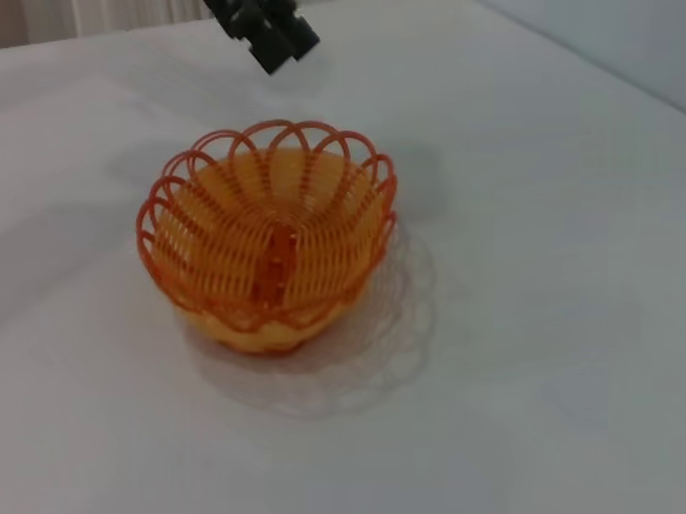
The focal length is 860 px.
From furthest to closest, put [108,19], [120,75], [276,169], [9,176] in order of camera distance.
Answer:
[108,19]
[120,75]
[9,176]
[276,169]

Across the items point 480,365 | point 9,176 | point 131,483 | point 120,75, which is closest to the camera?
point 131,483

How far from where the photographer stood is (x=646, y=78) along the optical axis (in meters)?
0.65

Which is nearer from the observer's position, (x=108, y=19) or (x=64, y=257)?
(x=64, y=257)

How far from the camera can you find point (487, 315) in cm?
42.0

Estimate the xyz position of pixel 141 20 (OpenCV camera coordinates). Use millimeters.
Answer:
(-326, -382, 1401)

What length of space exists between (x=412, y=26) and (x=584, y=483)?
1.776ft

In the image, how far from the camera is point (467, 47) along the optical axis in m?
0.74

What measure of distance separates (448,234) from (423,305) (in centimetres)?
6.9

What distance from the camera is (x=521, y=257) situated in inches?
18.22

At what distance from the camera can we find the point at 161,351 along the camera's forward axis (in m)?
0.40

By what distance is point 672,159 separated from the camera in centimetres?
55.5

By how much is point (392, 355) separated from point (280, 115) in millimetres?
282

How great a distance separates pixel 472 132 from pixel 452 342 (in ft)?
0.76

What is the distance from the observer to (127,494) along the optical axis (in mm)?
328

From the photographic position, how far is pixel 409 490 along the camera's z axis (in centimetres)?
32.8

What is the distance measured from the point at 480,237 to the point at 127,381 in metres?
0.21

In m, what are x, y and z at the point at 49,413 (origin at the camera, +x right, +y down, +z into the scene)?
(-0.126, 0.068, 0.366)

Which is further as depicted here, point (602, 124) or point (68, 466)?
point (602, 124)

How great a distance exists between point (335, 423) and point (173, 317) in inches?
4.38

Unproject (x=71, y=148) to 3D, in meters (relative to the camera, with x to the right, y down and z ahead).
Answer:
(-0.185, -0.074, 0.585)

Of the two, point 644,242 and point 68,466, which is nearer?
point 68,466

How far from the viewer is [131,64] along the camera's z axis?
717mm
